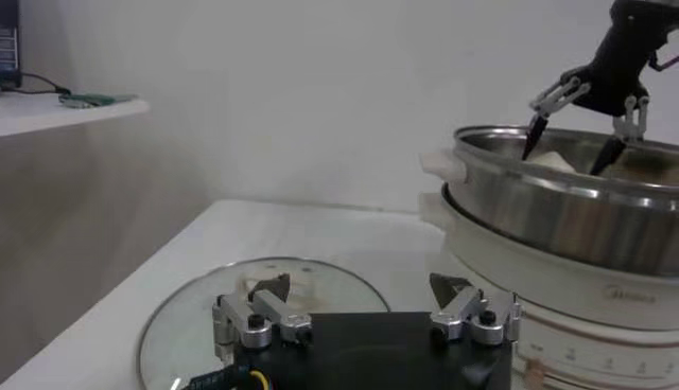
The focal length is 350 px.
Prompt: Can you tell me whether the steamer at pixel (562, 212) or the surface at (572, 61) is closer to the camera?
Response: steamer at pixel (562, 212)

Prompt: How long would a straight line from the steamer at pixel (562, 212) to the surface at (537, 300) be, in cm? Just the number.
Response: 9

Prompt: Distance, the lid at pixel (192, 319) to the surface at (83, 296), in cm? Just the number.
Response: 72

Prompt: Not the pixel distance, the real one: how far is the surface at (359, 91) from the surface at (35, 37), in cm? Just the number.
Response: 66

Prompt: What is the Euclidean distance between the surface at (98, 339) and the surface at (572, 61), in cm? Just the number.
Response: 83

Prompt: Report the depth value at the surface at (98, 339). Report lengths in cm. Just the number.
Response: 38

